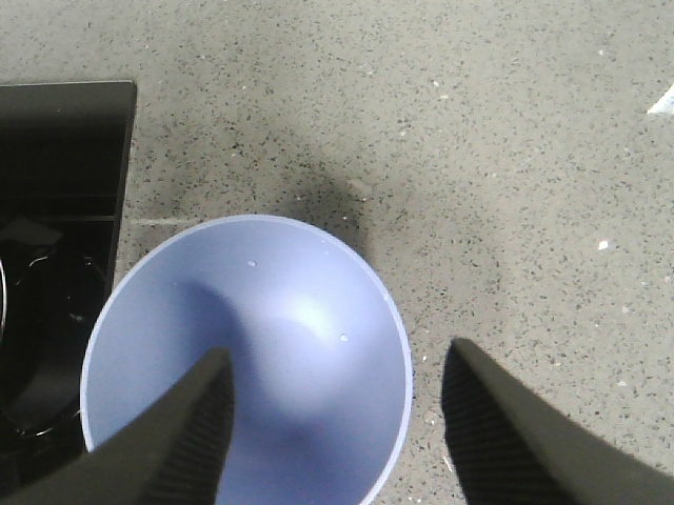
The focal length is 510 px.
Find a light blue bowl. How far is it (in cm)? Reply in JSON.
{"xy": [268, 288], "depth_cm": 29.9}
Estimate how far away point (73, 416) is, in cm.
29.8
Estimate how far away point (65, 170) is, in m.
0.340
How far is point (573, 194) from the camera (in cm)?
31.0
